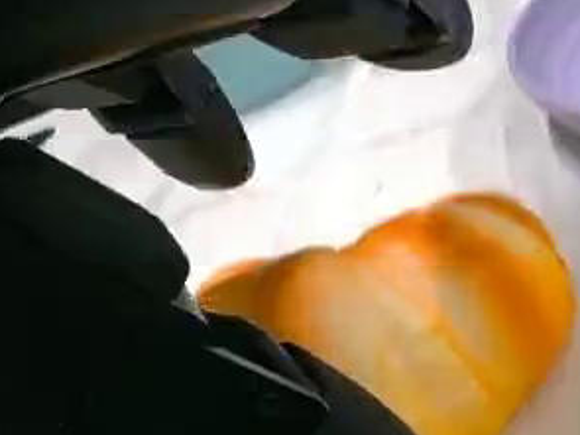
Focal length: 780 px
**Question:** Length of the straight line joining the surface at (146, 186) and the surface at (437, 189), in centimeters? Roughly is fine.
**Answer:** 19 cm

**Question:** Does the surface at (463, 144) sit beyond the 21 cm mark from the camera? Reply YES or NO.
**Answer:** YES

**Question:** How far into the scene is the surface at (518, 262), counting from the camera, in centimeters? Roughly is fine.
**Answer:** 16 cm

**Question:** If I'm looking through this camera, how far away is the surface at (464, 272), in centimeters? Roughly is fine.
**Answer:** 16 cm

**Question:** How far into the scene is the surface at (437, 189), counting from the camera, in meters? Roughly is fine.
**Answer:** 0.26 m

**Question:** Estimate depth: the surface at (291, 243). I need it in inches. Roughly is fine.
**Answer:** 11 in

